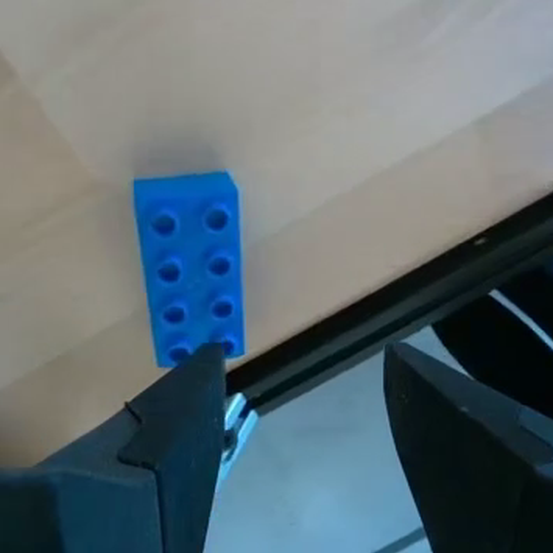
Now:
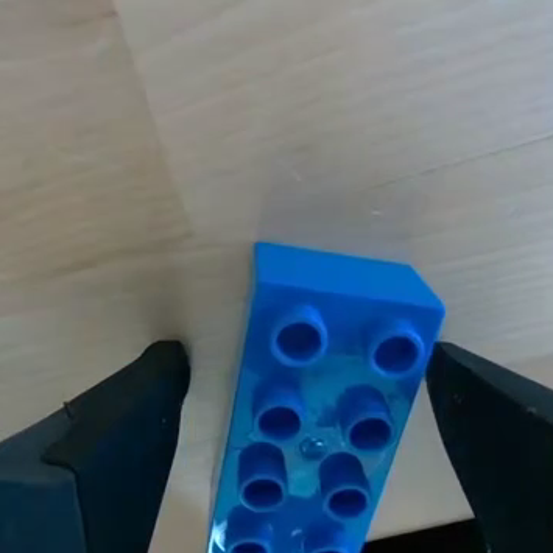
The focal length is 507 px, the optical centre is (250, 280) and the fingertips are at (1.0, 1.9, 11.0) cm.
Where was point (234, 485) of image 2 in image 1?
[158, 314]
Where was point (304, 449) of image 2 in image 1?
[188, 285]
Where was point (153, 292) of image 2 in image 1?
[84, 223]
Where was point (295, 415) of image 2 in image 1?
[176, 267]
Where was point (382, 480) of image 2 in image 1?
[238, 290]
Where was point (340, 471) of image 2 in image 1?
[212, 292]
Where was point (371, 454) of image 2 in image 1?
[224, 276]
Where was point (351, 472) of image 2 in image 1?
[218, 291]
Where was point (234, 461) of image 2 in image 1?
[154, 301]
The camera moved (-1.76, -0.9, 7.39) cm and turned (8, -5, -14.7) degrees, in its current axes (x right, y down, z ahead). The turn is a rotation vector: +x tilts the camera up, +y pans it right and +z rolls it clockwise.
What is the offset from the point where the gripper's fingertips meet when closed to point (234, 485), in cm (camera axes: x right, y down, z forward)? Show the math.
In image 1: (158, 314)
Lens distortion: small
Corrected for the turn = (158, 314) rotated by (-8, 5, 14.7) degrees = (187, 365)
Disparity in y = 365 - 485 = -120 px
Pixels from centre = 365 - 280 = 85 px
Depth = (focal length * move down - pixels from centre * move ahead) / disparity = (507 * (-0.9) - 85 * 7.39) / (-120) = (-456.3 - 628.15) / (-120) = -1084.45 / (-120) = 9.0 cm
Right of the camera = (x - centre x) * depth / focal length = (234 - 250) * 9.0 / 507 = -0.3 cm
Down from the camera = (y - centre y) * depth / focal length = (485 - 280) * 9.0 / 507 = 3.6 cm
From the fingertips = (right, down, depth) - fingertips = (-0.3, 3.6, 9.0) - (1.0, 1.9, 11.0) = (-1.3, 1.7, -2.0) cm
Between the fingers? yes
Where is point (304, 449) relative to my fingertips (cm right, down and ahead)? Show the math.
In image 1: (188, 285)
Lens distortion: small
Corrected for the turn = (188, 285) rotated by (-8, 5, 14.7) degrees = (223, 345)
Disparity in y = 345 - 449 = -104 px
Pixels from centre = 345 - 280 = 65 px
Depth = (focal length * move down - pixels from centre * move ahead) / disparity = (507 * (-0.9) - 65 * 7.39) / (-104) = (-456.3 - 480.35) / (-104) = -936.65 / (-104) = 9.0 cm
Right of the camera = (x - centre x) * depth / focal length = (304 - 250) * 9.0 / 507 = 1.0 cm
Down from the camera = (y - centre y) * depth / focal length = (449 - 280) * 9.0 / 507 = 3.0 cm
From the fingertips = (right, down, depth) - fingertips = (1.0, 3.0, 9.0) - (1.0, 1.9, 11.0) = (0.0, 1.1, -2.0) cm
Between the fingers? yes
